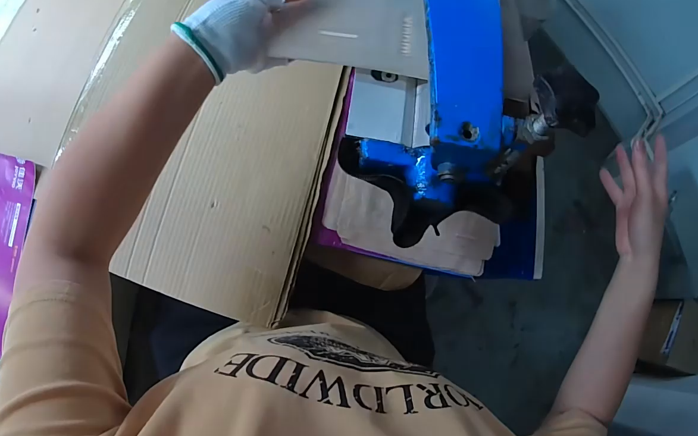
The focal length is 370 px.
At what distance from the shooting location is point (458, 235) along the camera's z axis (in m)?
0.450

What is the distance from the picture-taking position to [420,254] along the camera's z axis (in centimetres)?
44.5

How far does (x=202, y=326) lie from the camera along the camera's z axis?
0.466 meters

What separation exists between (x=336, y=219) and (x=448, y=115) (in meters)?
0.268

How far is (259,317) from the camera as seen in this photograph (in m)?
0.404

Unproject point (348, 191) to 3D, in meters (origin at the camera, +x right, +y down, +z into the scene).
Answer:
(-0.001, -0.032, 0.443)

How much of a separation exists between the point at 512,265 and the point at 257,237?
0.369m

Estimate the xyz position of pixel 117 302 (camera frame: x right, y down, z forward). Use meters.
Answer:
(-0.442, 0.178, 0.603)

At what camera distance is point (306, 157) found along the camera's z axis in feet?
1.445

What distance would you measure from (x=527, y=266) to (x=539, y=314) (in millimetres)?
1122

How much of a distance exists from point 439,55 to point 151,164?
0.215 m

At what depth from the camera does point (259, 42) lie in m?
0.264

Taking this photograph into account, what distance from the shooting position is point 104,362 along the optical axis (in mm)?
177

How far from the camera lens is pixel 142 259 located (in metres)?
0.402

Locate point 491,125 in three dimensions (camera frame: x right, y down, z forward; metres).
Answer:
(0.081, -0.048, 0.189)

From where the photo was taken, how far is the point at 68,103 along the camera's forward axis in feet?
1.412

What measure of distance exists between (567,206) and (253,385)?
5.474 ft

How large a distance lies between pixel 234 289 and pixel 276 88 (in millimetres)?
262
